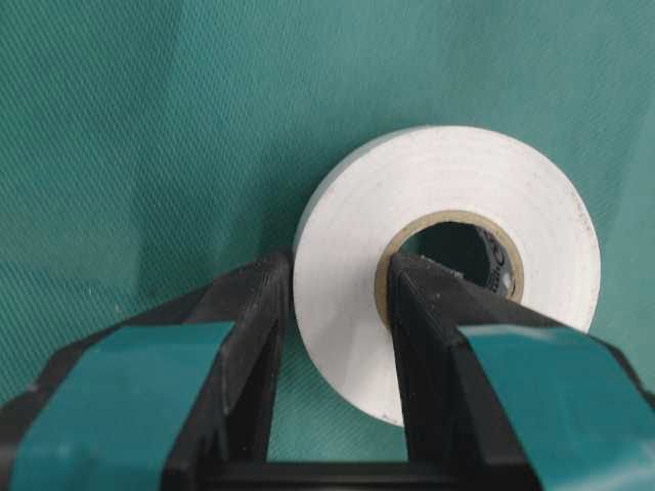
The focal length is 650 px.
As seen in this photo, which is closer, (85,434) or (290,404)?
(85,434)

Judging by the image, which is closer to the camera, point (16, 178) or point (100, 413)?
point (100, 413)

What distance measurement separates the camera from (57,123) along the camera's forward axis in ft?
0.53

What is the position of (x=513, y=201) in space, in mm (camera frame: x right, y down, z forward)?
(44, -9, 145)

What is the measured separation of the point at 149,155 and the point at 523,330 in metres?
0.11

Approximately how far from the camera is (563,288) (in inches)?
5.86

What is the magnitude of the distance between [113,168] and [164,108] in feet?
0.07

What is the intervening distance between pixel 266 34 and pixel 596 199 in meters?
0.10

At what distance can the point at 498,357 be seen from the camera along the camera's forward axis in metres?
0.09

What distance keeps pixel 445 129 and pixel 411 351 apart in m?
0.05

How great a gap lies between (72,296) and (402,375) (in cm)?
8.9

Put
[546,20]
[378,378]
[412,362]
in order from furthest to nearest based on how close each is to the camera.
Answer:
1. [546,20]
2. [378,378]
3. [412,362]

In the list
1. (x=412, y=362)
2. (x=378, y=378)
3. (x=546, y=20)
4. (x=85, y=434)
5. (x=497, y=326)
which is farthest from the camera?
(x=546, y=20)

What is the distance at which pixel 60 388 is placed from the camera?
0.272 feet

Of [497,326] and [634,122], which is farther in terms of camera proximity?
[634,122]

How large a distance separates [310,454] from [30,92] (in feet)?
0.40

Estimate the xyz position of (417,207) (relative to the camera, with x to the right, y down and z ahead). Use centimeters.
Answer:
(2.2, -0.8, 14.5)

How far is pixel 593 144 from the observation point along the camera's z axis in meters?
0.18

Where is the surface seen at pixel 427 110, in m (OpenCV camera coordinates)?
(0.029, -0.034, 0.172)

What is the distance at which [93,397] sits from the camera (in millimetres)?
81

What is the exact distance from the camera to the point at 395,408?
15.3cm

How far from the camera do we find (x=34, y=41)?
159 millimetres

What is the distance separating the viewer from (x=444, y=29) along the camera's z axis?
169mm
